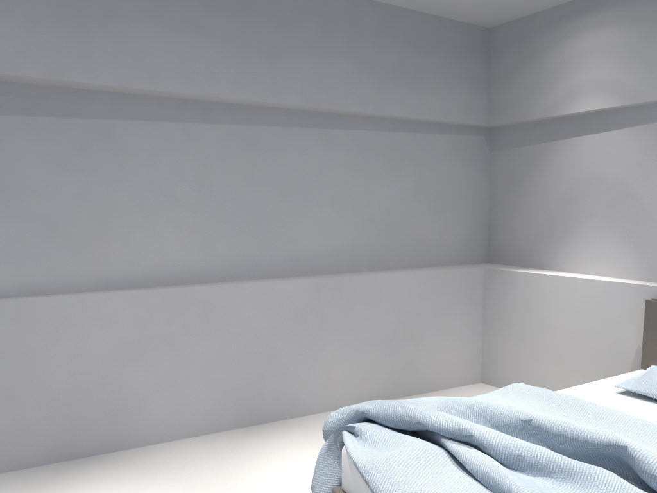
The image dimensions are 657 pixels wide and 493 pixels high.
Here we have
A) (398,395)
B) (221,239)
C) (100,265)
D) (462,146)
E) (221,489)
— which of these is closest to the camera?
(221,489)

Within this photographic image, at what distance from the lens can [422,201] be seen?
14.1 feet

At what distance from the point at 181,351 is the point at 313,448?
944mm

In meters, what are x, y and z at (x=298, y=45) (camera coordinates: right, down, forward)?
(-0.19, -1.25, 3.55)

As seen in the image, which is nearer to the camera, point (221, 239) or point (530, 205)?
point (221, 239)

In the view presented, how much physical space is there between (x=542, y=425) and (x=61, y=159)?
2.65 m

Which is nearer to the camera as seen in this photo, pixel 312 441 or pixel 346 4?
pixel 312 441

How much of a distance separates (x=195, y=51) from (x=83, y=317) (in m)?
1.59

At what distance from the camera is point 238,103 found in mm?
3483

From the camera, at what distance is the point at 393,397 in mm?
4043

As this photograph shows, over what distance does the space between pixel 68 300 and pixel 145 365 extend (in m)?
0.56

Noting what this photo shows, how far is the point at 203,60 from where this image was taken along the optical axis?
323 centimetres

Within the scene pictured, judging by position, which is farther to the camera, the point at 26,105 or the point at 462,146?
the point at 462,146

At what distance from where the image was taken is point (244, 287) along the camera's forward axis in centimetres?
347

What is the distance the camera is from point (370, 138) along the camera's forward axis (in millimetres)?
4022

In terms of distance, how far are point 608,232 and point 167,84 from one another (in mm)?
2919

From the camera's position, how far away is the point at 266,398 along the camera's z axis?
3588 millimetres

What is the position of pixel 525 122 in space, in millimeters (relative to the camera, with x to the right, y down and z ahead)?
(1491, -937, 4314)

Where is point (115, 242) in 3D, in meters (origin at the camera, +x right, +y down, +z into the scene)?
(-1.19, -0.02, 3.19)

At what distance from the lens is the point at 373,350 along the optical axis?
12.9 feet

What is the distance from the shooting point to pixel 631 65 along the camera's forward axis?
351 centimetres

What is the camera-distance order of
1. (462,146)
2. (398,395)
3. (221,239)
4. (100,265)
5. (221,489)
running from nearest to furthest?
(221,489)
(100,265)
(221,239)
(398,395)
(462,146)

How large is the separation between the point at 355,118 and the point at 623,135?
1.74m
